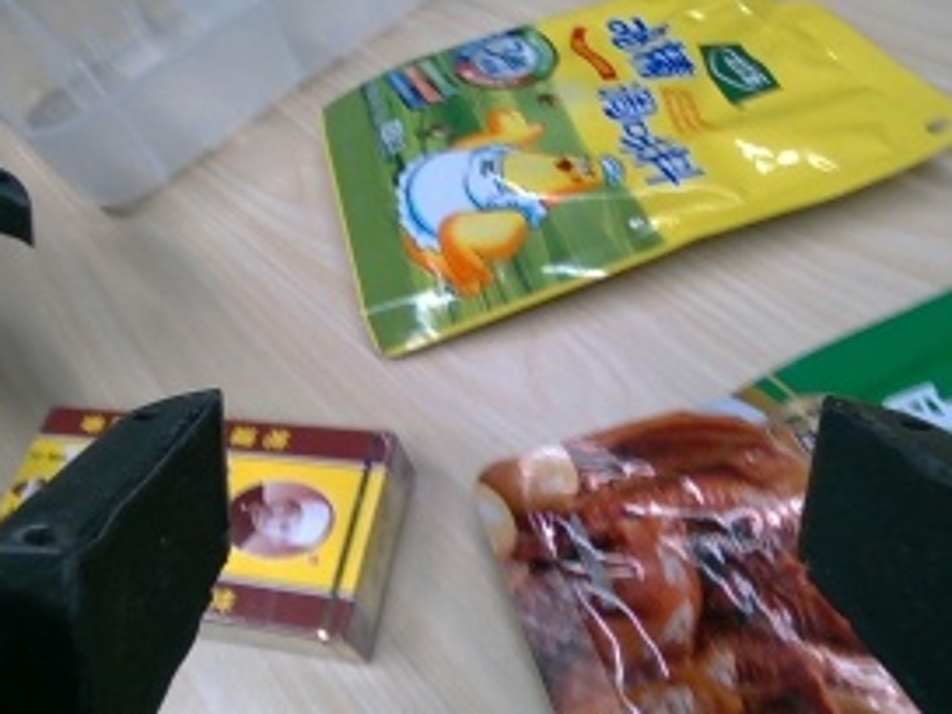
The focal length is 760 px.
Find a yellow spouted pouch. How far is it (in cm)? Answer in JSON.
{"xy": [645, 120], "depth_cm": 27.2}
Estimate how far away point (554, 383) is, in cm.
23.8
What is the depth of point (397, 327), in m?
0.25
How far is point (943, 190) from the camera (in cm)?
24.6
